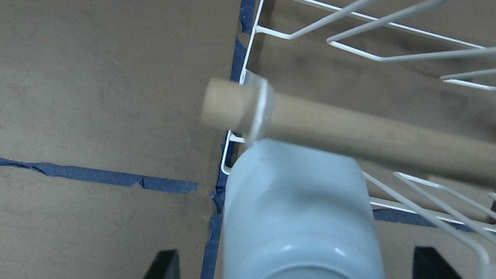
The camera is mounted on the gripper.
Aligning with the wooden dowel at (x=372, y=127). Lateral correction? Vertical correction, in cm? right: 1.8 / up: 6.2
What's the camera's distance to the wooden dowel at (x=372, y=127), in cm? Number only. 10.5
